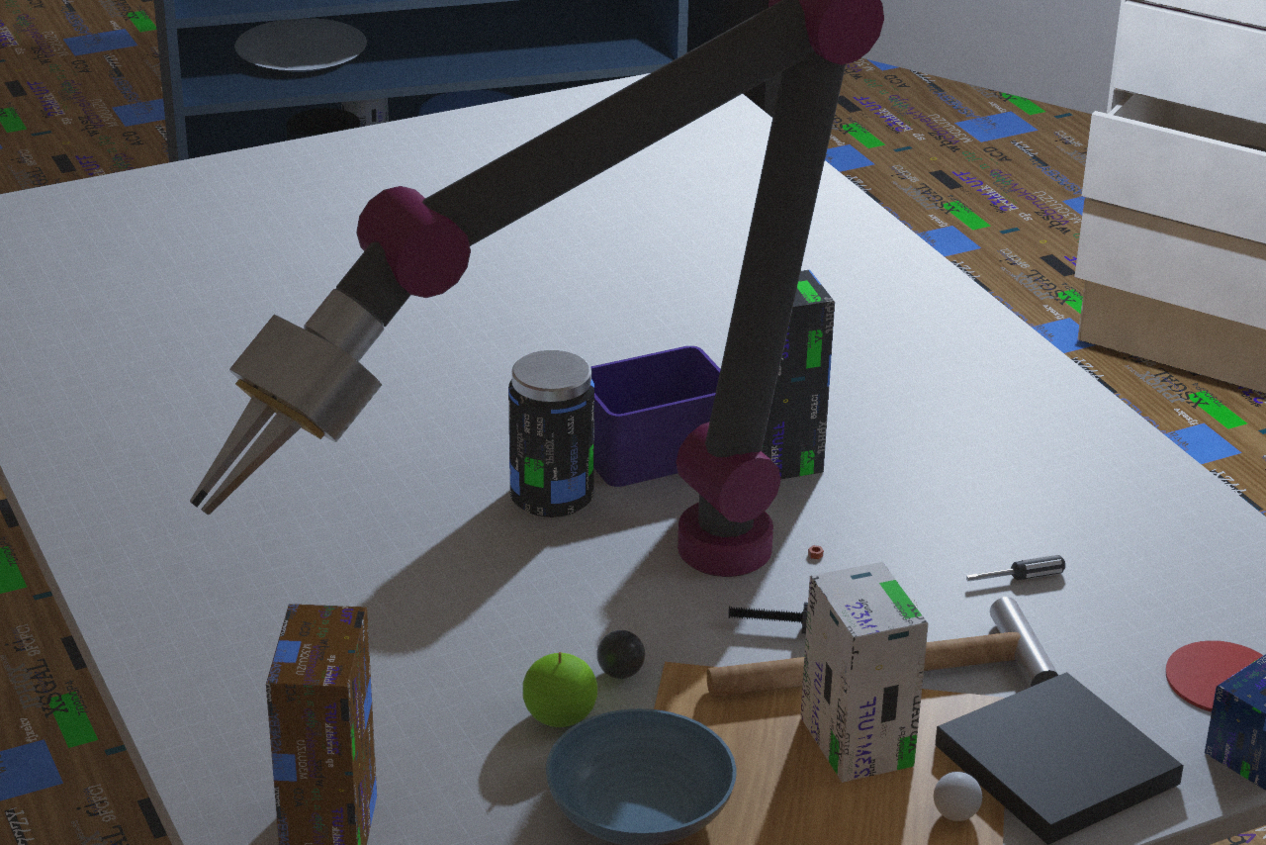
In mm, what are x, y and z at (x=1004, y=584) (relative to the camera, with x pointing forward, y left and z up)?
(2285, -348, -152)

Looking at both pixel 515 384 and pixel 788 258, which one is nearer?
pixel 788 258

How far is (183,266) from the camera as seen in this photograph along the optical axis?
2787 millimetres

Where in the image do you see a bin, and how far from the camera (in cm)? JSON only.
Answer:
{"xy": [654, 428], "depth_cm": 239.6}

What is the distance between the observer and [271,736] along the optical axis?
6.092ft

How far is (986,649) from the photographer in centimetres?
216.3

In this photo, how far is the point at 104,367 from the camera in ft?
8.514

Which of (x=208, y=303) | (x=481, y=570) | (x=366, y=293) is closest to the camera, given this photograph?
(x=366, y=293)

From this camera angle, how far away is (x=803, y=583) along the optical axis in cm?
228.2

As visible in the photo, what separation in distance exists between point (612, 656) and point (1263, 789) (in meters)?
0.562

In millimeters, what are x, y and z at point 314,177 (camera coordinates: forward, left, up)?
(2985, 391, 300)

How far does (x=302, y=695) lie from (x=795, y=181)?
63.6cm

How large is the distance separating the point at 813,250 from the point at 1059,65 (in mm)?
1951

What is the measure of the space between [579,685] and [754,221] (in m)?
0.438

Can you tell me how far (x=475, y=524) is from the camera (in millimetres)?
2355

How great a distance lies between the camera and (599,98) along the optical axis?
3194 millimetres

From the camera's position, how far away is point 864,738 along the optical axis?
202.0 cm

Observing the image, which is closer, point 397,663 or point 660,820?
point 660,820

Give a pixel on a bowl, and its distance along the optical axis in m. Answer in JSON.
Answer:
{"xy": [641, 776], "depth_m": 2.035}
